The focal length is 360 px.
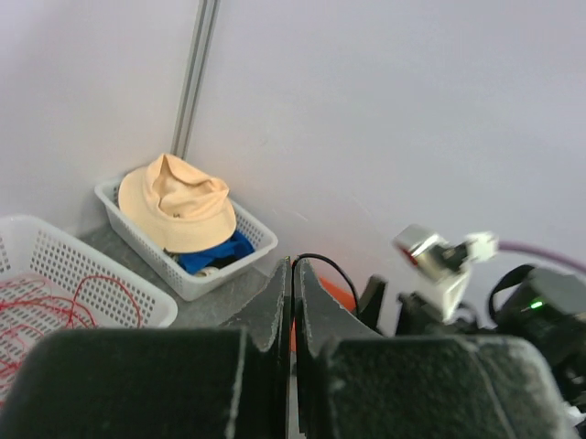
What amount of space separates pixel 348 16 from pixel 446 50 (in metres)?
0.185

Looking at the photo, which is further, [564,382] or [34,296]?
[34,296]

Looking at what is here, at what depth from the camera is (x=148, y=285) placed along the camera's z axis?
588 millimetres

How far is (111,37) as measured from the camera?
615 millimetres

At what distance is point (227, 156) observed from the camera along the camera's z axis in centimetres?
86.4

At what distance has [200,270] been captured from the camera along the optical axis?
0.723 meters

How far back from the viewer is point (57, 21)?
53.2cm

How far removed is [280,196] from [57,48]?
1.596 feet

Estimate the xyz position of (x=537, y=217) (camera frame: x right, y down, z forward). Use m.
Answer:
(0.414, -0.006, 0.616)

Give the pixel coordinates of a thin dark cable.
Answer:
[334,267]

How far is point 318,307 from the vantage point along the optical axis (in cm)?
9.1

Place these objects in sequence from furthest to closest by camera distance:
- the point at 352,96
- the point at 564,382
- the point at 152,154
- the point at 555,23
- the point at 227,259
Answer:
the point at 152,154 > the point at 227,259 > the point at 352,96 > the point at 555,23 > the point at 564,382

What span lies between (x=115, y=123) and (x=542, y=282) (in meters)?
0.750

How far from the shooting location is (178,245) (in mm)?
716

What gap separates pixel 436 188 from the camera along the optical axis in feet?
2.220

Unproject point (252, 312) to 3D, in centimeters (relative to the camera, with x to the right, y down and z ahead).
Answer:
(-1.1, 2.2, 8.8)

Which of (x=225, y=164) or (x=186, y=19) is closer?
(x=186, y=19)

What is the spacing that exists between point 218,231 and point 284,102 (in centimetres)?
30.6
